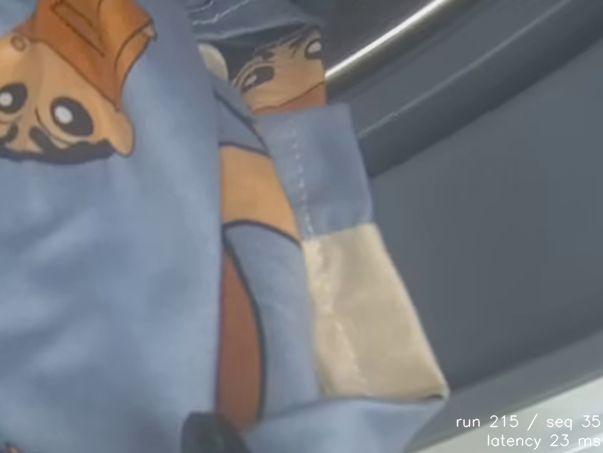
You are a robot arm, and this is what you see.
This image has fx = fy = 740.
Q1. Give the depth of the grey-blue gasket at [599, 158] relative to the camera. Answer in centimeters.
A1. 16.0 centimetres, roughly.

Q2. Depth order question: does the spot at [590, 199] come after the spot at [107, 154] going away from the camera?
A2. yes

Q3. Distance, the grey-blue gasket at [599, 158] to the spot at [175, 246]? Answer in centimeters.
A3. The distance is about 8.4 centimetres.

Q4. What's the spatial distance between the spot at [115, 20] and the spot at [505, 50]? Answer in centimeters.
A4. I'd say 8.7 centimetres.

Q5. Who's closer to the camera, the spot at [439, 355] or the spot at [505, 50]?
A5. The closer one is the spot at [439, 355].

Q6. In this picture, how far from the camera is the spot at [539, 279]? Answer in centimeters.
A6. Approximately 15.4 centimetres.

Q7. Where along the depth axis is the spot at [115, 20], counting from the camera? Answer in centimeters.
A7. It's about 13.5 centimetres away.

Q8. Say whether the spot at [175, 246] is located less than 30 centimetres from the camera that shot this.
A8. yes

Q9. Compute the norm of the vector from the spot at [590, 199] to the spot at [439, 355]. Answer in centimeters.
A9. It's about 3.9 centimetres.

